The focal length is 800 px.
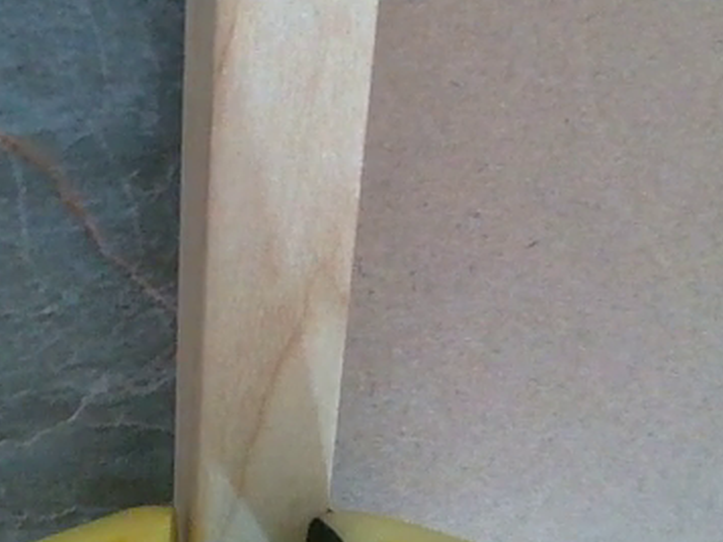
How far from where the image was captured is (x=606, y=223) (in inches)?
4.20

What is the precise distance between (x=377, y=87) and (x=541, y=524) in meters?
0.072

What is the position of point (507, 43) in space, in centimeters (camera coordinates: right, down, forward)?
(1.6, -2.6, 9.2)

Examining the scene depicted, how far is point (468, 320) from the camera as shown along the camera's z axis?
0.345 ft

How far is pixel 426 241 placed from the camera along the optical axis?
98 millimetres

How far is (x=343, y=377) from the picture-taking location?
101mm

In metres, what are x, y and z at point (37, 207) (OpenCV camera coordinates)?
(-0.034, -0.007, 0.080)

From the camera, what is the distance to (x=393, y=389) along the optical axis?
0.343 ft

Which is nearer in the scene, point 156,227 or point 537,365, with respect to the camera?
point 156,227

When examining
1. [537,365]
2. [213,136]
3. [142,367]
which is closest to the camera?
[213,136]

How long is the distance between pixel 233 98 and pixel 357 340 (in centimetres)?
3.9

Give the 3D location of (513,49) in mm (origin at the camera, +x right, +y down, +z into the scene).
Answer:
(17, -25, 92)

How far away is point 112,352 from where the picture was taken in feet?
0.293

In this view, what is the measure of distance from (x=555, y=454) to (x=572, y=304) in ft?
0.077

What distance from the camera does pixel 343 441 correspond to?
0.104m

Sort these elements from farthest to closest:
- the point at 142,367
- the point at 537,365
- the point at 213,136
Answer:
the point at 537,365 → the point at 142,367 → the point at 213,136

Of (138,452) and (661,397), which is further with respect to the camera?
(661,397)

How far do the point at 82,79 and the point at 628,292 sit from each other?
7.5cm

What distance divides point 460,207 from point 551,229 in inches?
0.55

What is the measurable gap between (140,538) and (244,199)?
3.6 cm

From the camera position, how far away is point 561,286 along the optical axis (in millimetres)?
109

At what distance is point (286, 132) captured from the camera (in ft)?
0.241

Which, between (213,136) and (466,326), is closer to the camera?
(213,136)
